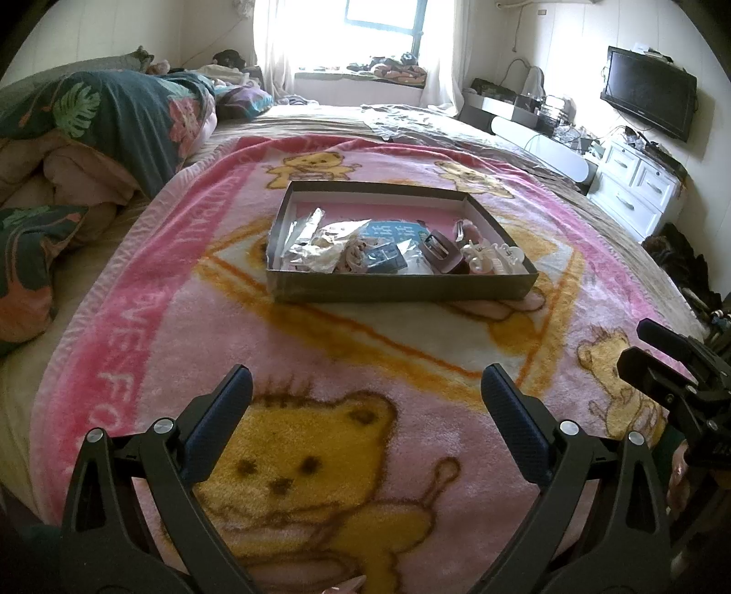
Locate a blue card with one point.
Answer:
[388,235]

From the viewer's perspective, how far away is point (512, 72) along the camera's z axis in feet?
6.705

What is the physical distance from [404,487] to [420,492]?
1.1 centimetres

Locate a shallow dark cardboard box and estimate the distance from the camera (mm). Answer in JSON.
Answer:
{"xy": [402, 288], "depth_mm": 268}

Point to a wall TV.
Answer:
[648, 98]

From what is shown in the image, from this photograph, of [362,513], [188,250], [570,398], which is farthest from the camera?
[188,250]

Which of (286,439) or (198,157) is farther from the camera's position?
(198,157)

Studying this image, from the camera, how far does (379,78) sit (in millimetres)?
2215

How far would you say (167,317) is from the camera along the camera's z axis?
0.235 m

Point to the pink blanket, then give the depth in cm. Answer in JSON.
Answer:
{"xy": [320, 365], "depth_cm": 21.7}

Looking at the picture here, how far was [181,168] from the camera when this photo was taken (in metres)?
0.434

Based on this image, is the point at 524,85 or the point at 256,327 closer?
the point at 256,327

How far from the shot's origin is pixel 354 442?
170 mm

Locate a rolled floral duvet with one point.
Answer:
(114, 124)

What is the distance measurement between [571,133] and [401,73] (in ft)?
5.625

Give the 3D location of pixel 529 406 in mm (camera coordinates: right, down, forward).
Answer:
(54, 38, 75)

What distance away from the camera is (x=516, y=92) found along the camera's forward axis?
2203mm

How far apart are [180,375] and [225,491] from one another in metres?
0.107

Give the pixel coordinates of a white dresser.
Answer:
(639,192)

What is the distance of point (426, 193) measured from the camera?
44.3 cm

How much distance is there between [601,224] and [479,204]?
564 mm

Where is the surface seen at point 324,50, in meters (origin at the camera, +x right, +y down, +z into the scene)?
(-0.407, -2.450, 2.063)

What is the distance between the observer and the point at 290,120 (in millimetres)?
1007
